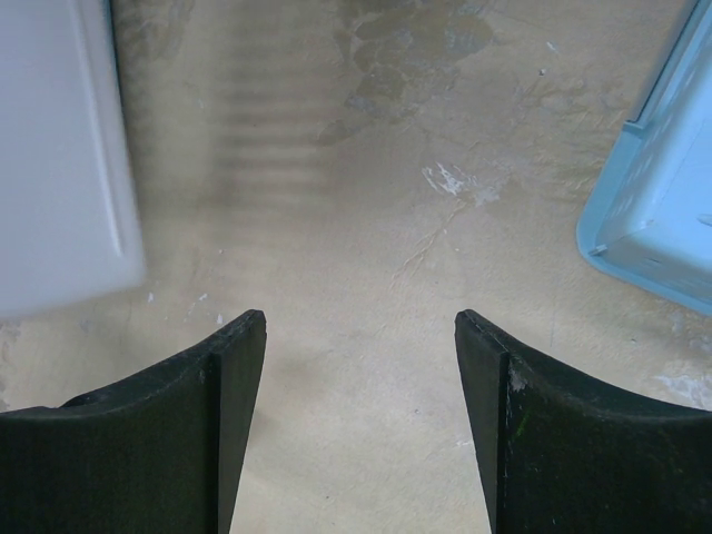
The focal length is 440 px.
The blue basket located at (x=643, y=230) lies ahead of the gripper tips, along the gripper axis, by 1.3 cm.
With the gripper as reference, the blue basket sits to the right.
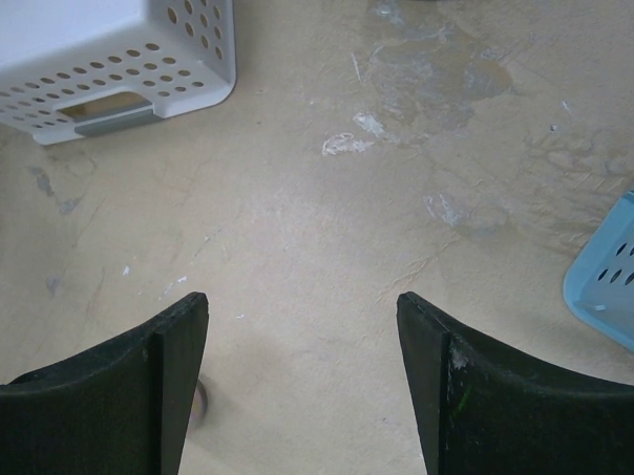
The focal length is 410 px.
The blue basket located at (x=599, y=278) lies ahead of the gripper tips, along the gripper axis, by 4.1 cm.
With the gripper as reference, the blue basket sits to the right.
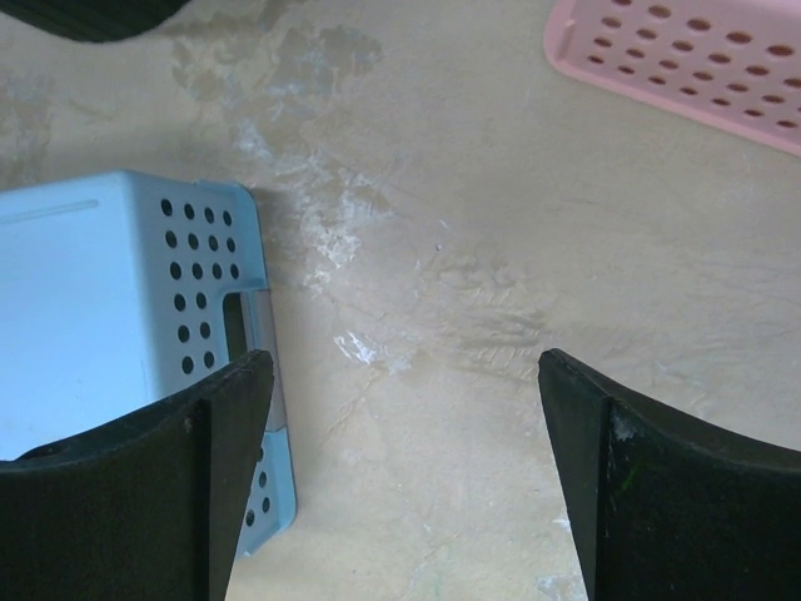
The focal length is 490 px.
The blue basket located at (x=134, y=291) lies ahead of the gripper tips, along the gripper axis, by 5.3 cm.
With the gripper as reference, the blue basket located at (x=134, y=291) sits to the left.
